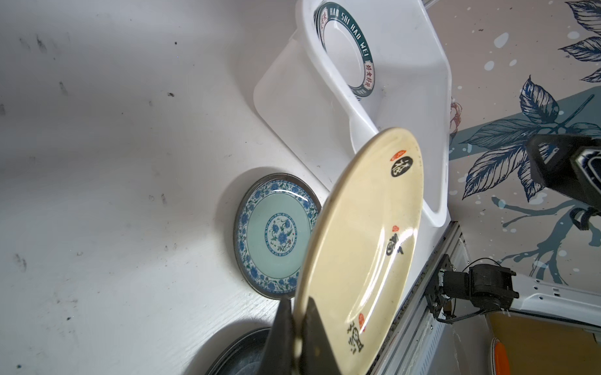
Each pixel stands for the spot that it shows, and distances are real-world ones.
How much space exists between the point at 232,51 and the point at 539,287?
0.726m

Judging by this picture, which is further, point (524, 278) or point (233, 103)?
point (524, 278)

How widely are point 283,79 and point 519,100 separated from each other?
76.6 centimetres

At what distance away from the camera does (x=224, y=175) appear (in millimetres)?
265

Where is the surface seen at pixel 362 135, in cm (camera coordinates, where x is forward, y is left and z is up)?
(22.9, -6.4, 5.1)

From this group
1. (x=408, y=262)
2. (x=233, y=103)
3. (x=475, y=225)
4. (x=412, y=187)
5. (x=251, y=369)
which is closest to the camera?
(x=412, y=187)

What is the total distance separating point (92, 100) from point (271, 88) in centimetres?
17.1

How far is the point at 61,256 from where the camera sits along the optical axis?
0.168 metres

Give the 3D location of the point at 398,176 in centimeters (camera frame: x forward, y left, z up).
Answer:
(14.9, -6.5, 0.7)

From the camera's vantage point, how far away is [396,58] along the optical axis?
1.750ft

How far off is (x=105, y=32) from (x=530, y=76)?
3.025 ft

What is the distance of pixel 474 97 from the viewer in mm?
704

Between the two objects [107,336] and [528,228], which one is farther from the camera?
[528,228]

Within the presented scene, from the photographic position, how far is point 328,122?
242 millimetres

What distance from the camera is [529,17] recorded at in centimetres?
58.1

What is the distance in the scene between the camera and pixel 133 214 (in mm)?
202

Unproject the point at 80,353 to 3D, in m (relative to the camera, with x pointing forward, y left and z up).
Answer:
(0.168, 0.169, -0.119)

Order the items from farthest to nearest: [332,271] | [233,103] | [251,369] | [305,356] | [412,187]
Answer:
1. [233,103]
2. [251,369]
3. [412,187]
4. [332,271]
5. [305,356]

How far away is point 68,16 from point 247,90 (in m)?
0.179

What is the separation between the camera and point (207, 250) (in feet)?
0.786

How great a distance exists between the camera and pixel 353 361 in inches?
5.92

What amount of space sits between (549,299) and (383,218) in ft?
1.872

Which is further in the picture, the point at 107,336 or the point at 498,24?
the point at 498,24
